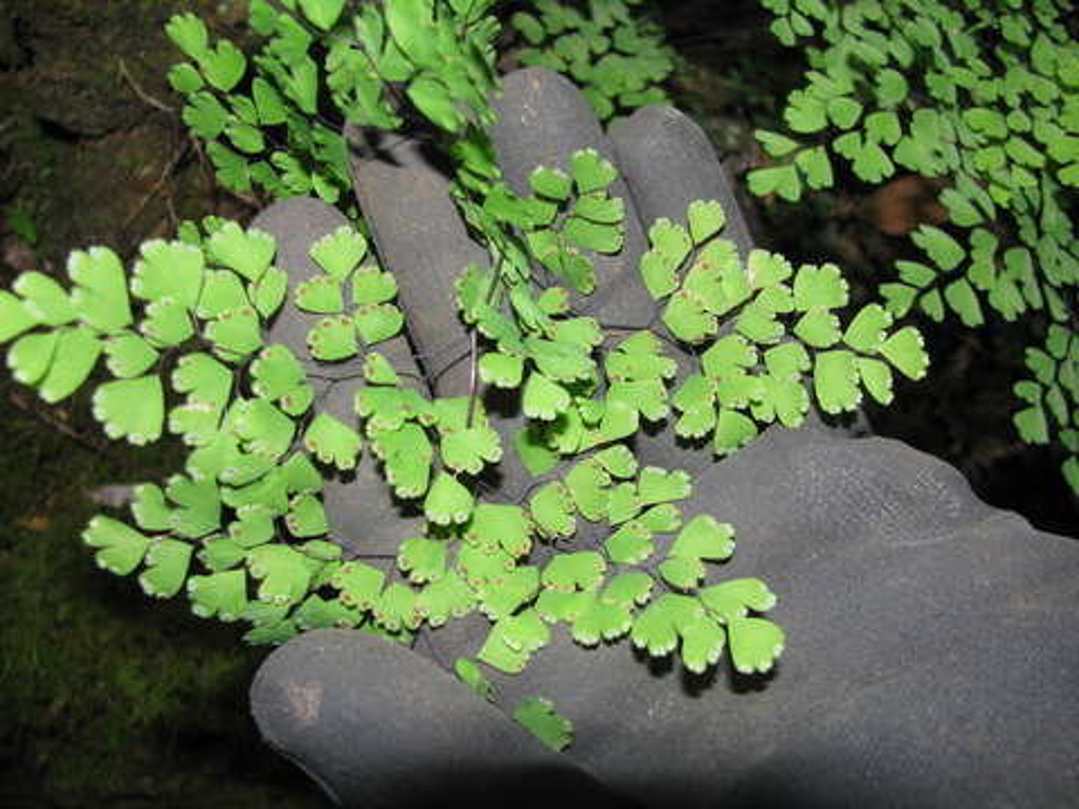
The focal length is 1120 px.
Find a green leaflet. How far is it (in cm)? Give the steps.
Pixel: (70, 362)
Edges: (48, 401), (88, 329)
Size in pixels = sqrt((88 - 48)^2 + (401 - 329)^2) = 82 px
Actual size ≈ 1.5 cm
Depth = focal length * actual size / size in pixels = 1120 * 1.5 / 82 = 20.5 cm
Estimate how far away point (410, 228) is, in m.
0.254
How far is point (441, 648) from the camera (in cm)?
25.2
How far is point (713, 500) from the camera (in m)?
0.262
